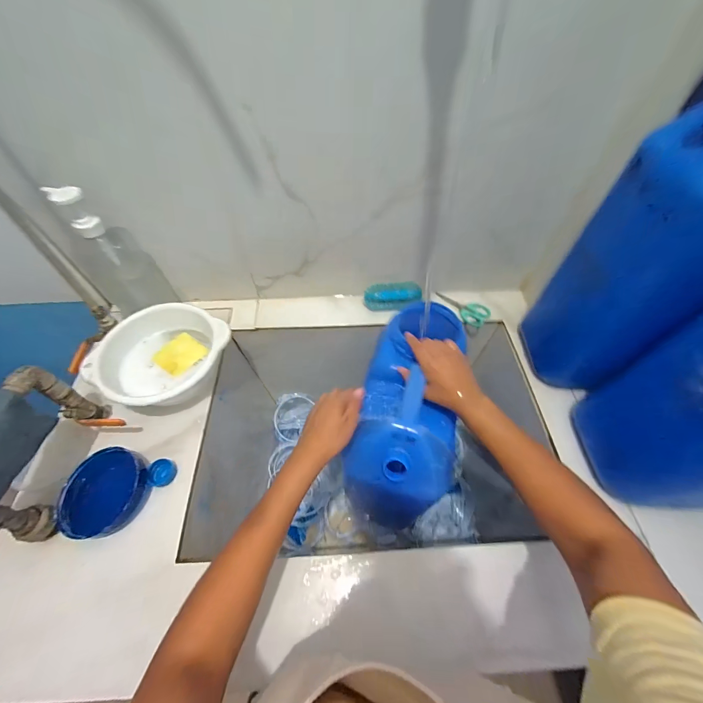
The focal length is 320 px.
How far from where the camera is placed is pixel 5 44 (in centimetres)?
37.6

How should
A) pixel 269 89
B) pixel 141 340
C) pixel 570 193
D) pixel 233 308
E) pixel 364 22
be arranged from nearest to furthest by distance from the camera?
pixel 364 22 → pixel 269 89 → pixel 570 193 → pixel 141 340 → pixel 233 308

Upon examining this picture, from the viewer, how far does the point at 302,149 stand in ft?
1.566

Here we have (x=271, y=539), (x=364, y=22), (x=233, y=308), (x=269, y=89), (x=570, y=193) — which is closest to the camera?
(x=271, y=539)

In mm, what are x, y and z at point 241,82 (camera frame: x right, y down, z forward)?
(-141, -346, 407)

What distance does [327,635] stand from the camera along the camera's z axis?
40.5 centimetres

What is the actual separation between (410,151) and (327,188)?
0.139 meters

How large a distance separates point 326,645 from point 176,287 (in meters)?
0.668

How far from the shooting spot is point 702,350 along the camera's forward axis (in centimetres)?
33.8

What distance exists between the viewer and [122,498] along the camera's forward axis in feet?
1.509

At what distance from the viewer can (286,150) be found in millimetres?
474

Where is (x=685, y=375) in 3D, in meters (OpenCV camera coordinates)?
(0.376, 0.027, 0.356)

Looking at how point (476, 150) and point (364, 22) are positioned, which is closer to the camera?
point (364, 22)

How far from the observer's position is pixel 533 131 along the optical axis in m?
0.489

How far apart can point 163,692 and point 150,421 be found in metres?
0.407

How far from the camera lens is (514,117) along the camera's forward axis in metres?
0.489

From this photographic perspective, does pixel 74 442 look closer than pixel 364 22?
No

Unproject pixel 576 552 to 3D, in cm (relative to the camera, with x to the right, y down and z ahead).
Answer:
(22.5, 20.1, 31.7)

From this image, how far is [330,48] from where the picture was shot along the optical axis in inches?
15.65

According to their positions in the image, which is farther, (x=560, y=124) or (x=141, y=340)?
(x=141, y=340)

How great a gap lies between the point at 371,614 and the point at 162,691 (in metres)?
0.253

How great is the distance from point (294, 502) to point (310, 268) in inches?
17.19

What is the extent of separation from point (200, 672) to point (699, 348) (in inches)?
22.84
